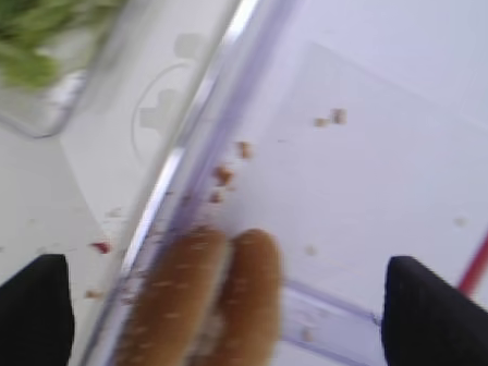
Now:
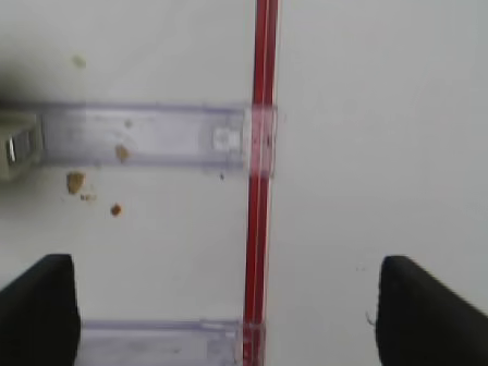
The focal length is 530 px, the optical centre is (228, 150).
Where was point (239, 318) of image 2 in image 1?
out of view
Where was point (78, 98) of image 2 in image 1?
[296, 279]
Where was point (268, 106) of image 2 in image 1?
hidden
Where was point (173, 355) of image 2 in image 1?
out of view
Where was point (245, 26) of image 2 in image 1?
[455, 280]
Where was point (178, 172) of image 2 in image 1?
out of view
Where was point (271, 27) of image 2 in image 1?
[475, 289]
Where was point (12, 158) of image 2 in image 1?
hidden
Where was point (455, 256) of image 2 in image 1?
out of view
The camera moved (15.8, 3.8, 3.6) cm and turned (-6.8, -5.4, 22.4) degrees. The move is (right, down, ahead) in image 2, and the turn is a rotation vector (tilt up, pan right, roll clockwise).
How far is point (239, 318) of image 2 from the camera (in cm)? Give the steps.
Match in image 1: out of view, so can't triangulate
Depth ≈ 30.2 cm
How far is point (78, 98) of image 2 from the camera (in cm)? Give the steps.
Match in image 1: (296, 279)
Lens distortion: small
Corrected for the turn = (296, 279) rotated by (6.8, 5.4, -22.4) degrees = (377, 172)
Disparity in x = 377 − 78 = 299 px
Pixels from centre = 377 − 228 = 149 px
Depth = (focal length × move right − pixels from centre × move ahead) ÷ disparity = (530 × 15.8 − 149 × 3.6) ÷ 299 = (8374 − 536.4) ÷ 299 = 7837.6 ÷ 299 = 26.2 cm
